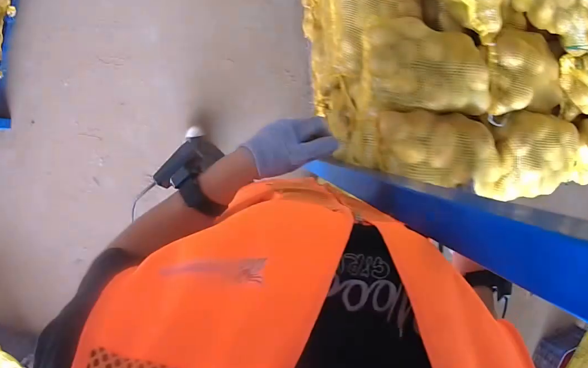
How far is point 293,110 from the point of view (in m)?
1.462

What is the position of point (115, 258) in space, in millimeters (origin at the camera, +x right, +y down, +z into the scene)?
(-213, 101, 374)

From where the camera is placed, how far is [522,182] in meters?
0.640

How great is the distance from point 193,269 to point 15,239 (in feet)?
5.764

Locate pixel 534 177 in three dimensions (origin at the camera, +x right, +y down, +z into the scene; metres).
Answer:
(0.546, 0.017, 0.637)

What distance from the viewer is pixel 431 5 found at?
2.319 ft

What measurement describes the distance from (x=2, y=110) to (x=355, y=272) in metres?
1.786

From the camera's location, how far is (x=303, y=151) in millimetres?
431

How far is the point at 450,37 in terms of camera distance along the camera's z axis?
58.1 cm

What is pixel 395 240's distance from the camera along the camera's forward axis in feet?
0.974

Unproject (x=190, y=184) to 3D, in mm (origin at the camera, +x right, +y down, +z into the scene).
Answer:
(-130, 2, 420)

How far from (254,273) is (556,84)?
856 millimetres

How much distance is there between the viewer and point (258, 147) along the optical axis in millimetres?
427

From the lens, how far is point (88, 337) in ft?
0.605

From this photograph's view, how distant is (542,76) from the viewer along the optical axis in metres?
0.622
